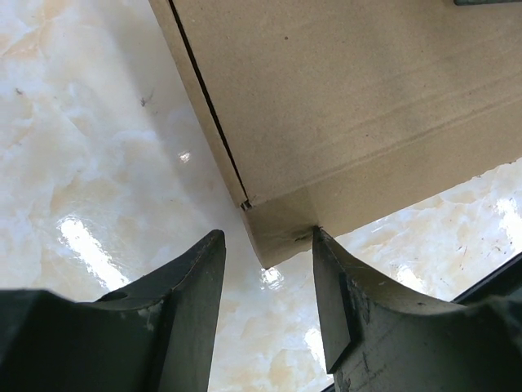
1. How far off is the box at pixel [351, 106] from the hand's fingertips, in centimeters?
6.8 cm.
